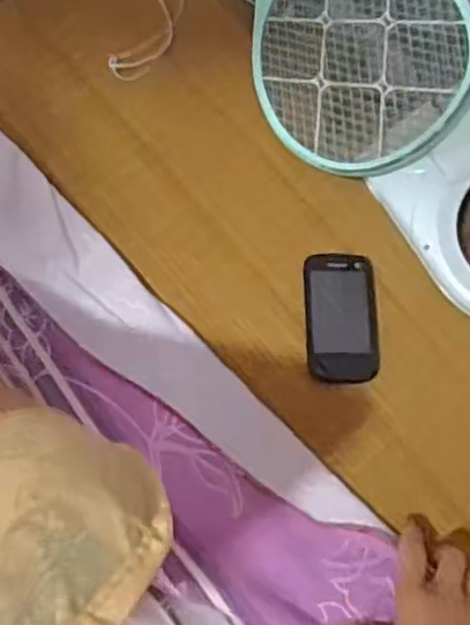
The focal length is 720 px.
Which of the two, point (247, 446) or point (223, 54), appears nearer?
point (247, 446)

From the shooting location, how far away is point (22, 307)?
0.636m

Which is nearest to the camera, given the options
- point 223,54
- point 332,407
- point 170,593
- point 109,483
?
point 109,483

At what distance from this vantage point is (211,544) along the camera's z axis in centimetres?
59.4

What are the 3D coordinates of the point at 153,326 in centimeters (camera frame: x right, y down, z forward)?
(-7.2, 1.2, 63.3)

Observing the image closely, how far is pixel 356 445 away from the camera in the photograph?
62.8cm

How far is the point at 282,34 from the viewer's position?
0.684 m

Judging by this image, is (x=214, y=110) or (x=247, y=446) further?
(x=214, y=110)

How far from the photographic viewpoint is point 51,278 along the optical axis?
0.636m

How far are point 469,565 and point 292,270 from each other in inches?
10.68

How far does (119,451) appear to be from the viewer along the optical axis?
31.9 cm

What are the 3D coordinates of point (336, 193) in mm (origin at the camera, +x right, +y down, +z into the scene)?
(96, -113, 678)

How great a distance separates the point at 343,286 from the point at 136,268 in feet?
0.610

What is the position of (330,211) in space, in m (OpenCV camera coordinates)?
(0.089, -0.095, 0.671)

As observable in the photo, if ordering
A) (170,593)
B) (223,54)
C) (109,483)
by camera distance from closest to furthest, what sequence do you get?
(109,483), (170,593), (223,54)

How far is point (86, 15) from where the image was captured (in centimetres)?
70.1

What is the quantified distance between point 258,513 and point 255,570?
4.1 cm

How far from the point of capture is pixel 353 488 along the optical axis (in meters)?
0.615

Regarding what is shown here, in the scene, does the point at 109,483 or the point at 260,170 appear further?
the point at 260,170

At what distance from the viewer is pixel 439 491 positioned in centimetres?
62.1

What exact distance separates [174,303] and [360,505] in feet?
0.742

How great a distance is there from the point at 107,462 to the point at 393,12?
0.504 m

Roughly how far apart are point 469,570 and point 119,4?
1.973 ft
